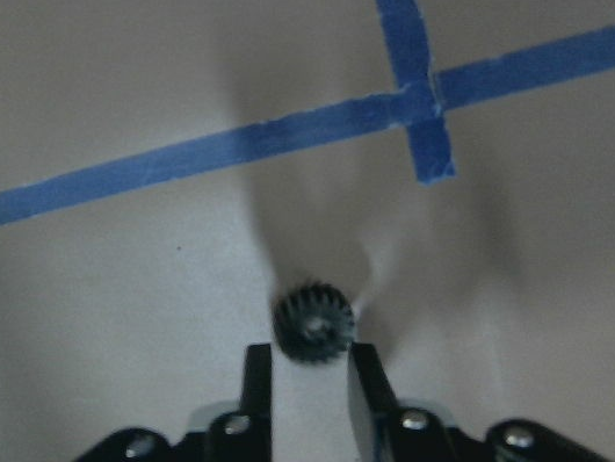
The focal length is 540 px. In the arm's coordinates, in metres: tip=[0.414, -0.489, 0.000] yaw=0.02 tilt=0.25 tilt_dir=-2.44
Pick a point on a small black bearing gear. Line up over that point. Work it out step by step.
Small black bearing gear: pixel (312, 325)
Going straight down, the gripper lands at: (313, 375)
Error right in the image ≈ 0.000 m
Error up in the image ≈ 0.019 m
Image right, in the arm's axes = (cos(yaw), sin(yaw)) = (cos(0.02), sin(0.02)) = (1.000, 0.020)
Image up, in the arm's axes = (-sin(yaw), cos(yaw)) = (-0.020, 1.000)
Move = error right · image right + error up · image up = 0.000 · (1.000, 0.020) + 0.019 · (-0.020, 1.000) = (0.000, 0.019) m
Target = tip + move = (0.414, -0.489) + (0.000, 0.019) = (0.414, -0.470) m
Distance to move = √(0.000² + 0.019²) = 0.019 m
Lined up before the move (within 0.02 m)? 0.019 < 0.02, so yes
